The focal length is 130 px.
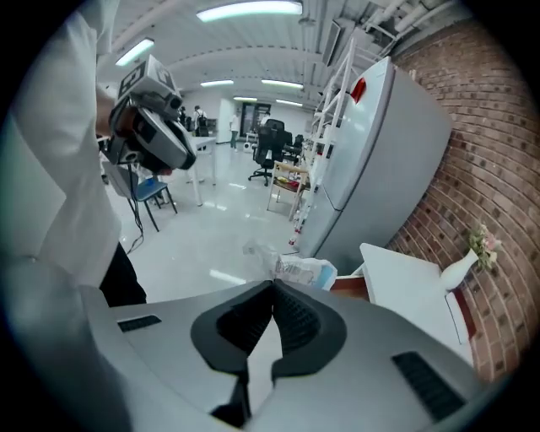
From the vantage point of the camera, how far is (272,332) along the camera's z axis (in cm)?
77.7

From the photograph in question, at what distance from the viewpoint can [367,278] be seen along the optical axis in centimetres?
38.1

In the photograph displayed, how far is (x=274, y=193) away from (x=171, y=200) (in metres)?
1.778

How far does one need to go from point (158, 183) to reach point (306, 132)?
20.392 ft

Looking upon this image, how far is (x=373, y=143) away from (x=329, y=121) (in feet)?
6.447

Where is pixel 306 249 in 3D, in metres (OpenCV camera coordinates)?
(0.340, 0.323, 1.193)

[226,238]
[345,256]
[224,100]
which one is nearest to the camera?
[345,256]

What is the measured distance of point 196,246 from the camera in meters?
1.243

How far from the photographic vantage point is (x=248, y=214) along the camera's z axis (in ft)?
6.095

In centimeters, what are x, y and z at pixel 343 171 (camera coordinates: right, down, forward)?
(46.4, -28.4, 73.6)

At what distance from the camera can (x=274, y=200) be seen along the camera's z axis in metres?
2.330

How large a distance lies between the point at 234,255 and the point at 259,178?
221.4 cm

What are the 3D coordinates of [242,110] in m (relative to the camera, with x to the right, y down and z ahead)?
(-1.379, -5.009, 5.031)

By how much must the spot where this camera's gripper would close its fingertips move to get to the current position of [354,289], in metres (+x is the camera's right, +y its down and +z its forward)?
(0.426, 0.319, 0.420)

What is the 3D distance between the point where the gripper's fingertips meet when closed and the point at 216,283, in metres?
1.144

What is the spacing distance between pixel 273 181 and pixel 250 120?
5.389 m

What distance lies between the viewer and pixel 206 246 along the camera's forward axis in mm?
1272

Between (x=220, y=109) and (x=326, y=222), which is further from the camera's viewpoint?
(x=220, y=109)

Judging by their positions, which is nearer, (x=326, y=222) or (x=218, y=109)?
(x=326, y=222)

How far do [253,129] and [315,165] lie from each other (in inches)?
212.46

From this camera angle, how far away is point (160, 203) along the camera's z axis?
5.383ft

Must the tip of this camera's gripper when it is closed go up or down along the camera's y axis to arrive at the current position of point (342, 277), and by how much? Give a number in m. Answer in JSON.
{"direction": "down", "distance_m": 0.226}

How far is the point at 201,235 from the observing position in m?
1.372

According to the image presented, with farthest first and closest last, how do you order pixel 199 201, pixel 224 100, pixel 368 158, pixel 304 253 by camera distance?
pixel 224 100
pixel 199 201
pixel 304 253
pixel 368 158

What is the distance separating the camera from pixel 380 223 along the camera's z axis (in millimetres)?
776

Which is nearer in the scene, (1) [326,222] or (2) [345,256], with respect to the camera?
(1) [326,222]

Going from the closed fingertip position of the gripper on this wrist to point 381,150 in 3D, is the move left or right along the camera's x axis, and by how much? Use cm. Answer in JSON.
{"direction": "right", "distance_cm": 59.8}
